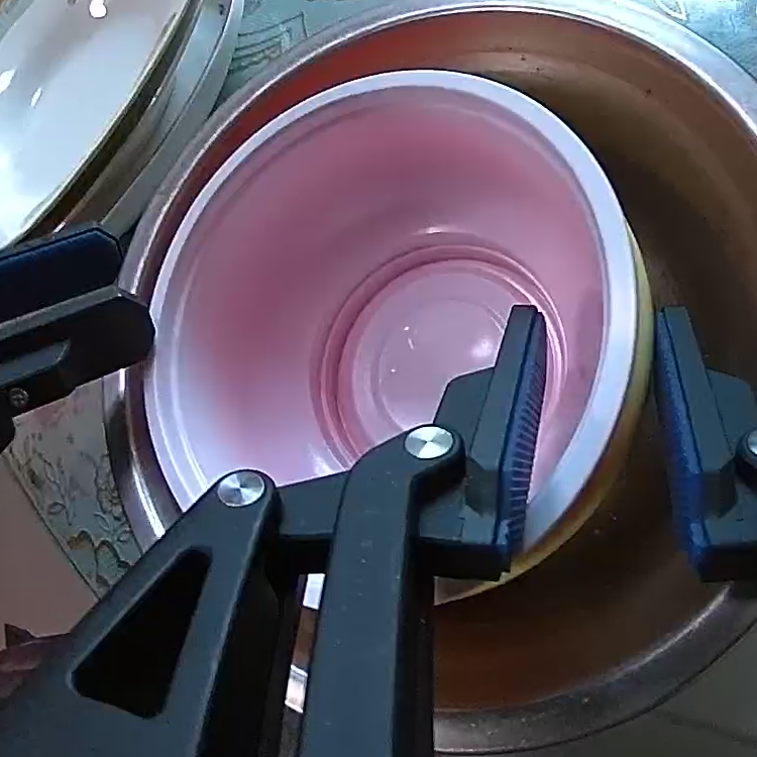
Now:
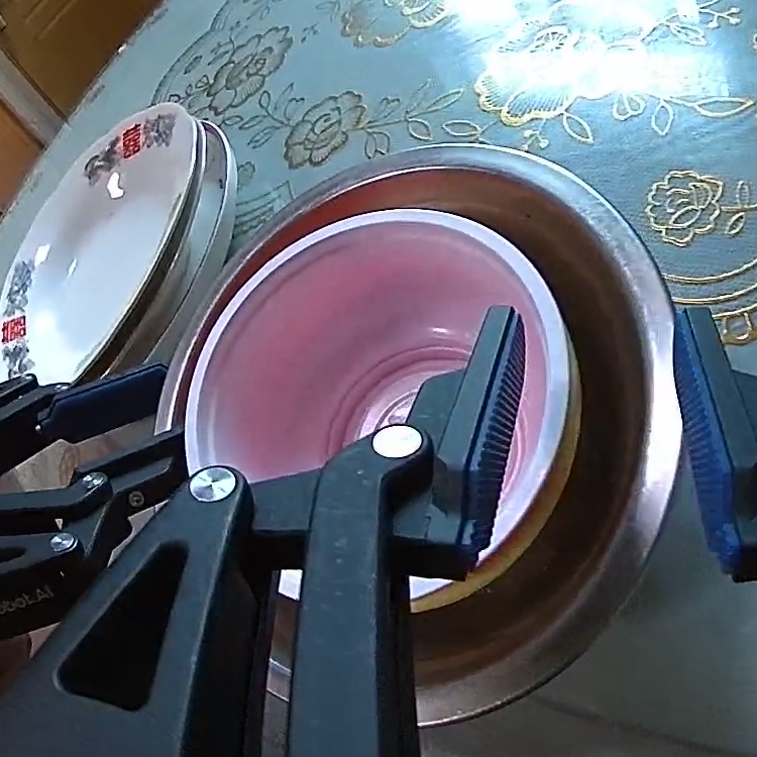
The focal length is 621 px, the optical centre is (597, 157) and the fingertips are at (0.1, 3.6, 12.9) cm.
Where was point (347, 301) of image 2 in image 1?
[365, 175]
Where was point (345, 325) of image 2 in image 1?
[360, 203]
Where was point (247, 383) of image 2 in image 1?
[232, 262]
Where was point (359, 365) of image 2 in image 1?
[375, 253]
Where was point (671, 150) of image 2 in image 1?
out of view
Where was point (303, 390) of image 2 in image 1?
[300, 274]
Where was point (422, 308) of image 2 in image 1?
[458, 196]
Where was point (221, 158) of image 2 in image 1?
out of view
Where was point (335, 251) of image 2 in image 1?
[354, 115]
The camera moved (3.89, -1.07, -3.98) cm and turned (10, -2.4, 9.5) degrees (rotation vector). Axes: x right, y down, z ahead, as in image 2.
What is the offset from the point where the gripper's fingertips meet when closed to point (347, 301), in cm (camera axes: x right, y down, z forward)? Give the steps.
In image 1: (365, 175)
Lens distortion: too large to triangulate
Depth by eye ≈ 18.4 cm
Right of the camera ≈ -8.0 cm
Down from the camera ≈ 4.6 cm
From the fingertips = (right, down, depth) - fingertips = (-8.0, 4.6, 18.4) - (0.1, 3.6, 12.9) = (-8.1, 1.0, 5.5) cm
Between the fingers? no
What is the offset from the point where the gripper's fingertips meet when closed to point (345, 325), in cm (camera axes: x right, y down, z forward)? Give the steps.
In image 1: (360, 203)
Lens distortion: too large to triangulate
Depth by eye ≈ 18.5 cm
Right of the camera ≈ -8.2 cm
Down from the camera ≈ 5.5 cm
From the fingertips = (right, down, depth) - fingertips = (-8.2, 5.5, 18.5) - (0.1, 3.6, 12.9) = (-8.3, 1.9, 5.6) cm
Between the fingers? no
